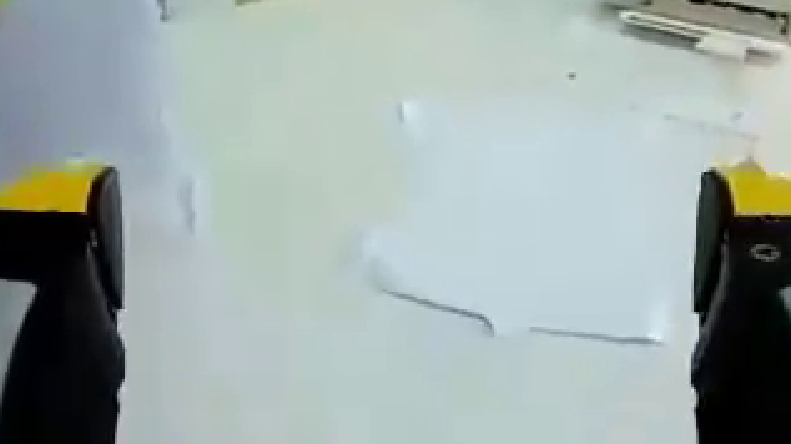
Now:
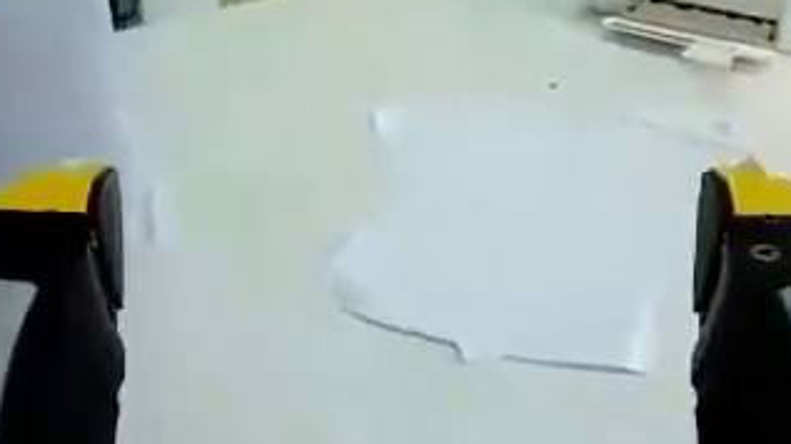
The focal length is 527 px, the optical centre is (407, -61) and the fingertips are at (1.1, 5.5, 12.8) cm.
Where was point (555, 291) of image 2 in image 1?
[577, 268]
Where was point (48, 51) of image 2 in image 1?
[92, 45]
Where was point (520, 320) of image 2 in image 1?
[545, 297]
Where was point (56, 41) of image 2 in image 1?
[100, 35]
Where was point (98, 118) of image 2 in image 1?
[141, 111]
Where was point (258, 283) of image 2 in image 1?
[293, 266]
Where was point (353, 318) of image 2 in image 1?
[387, 294]
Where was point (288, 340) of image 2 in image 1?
[323, 319]
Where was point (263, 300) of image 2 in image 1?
[298, 282]
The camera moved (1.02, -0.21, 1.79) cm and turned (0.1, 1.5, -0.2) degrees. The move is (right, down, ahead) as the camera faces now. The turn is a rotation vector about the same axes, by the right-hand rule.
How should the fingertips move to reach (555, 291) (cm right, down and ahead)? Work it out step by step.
Same point in image 1: (577, 268)
Lens distortion: too large to triangulate
Estimated depth ≈ 26.4 cm
Right of the camera ≈ 9.2 cm
Down from the camera ≈ 21.8 cm
From the fingertips = (right, down, depth) − fingertips = (9.2, 21.8, 26.4) − (1.1, 5.5, 12.8) = (8.1, 16.3, 13.6) cm
If I closed now, would that point be between the fingertips? no
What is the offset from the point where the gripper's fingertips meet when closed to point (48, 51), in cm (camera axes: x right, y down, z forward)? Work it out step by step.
Same point in image 1: (92, 45)
Lens distortion: too large to triangulate
Estimated depth ≈ 23.4 cm
Right of the camera ≈ -19.6 cm
Down from the camera ≈ 6.1 cm
From the fingertips = (right, down, depth) − fingertips = (-19.6, 6.1, 23.4) − (1.1, 5.5, 12.8) = (-20.7, 0.6, 10.6) cm
If I closed now, would that point be between the fingertips? no
